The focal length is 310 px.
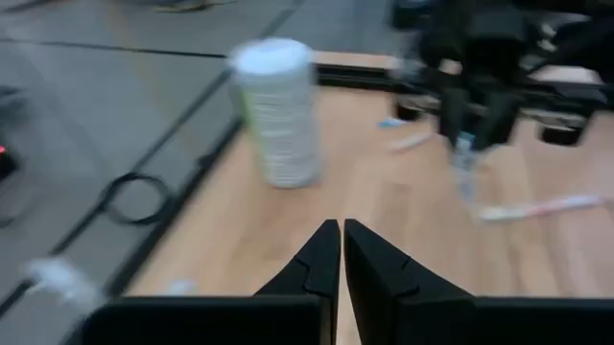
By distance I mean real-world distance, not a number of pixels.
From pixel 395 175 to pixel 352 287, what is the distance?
0.45 m

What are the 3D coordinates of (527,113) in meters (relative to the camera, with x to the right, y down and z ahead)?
(0.203, -0.058, 0.288)

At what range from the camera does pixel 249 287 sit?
1.329 ft

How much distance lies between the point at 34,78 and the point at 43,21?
165.4cm

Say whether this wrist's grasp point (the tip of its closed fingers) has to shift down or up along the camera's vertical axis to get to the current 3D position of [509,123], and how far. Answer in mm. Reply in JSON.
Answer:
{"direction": "up", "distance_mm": 68}

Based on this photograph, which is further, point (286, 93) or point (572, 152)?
point (572, 152)

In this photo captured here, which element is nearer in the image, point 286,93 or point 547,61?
point 547,61

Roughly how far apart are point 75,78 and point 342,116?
305.2 cm

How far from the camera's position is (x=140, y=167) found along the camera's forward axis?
1839 millimetres

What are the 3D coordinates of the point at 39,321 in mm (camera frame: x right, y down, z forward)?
(-1087, 589, 1243)

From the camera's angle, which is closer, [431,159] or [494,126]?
[494,126]

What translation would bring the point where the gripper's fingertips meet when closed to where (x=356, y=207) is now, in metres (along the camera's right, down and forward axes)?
(0.063, 0.030, 0.373)

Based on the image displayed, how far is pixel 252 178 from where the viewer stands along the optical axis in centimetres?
54.3

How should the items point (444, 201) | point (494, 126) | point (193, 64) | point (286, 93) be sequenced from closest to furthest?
point (494, 126) → point (286, 93) → point (444, 201) → point (193, 64)

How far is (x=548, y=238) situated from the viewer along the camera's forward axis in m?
0.42

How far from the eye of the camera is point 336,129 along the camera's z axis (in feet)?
2.03

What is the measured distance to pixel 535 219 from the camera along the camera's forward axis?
440mm

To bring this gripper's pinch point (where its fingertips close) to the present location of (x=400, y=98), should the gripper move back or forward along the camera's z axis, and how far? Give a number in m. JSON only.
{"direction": "forward", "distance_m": 0.243}

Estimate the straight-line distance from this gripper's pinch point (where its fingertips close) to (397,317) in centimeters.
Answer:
5.3

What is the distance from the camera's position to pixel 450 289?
60 mm

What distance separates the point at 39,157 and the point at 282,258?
2.31 m

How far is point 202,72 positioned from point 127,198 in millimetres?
1385

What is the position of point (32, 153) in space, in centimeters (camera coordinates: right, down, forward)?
(-180.9, -14.2, 200.6)

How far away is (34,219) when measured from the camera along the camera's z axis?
1612 mm

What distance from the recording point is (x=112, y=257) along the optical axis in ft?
4.68

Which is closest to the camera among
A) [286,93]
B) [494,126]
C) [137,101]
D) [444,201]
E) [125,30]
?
[494,126]

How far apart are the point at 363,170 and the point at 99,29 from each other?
4.21m
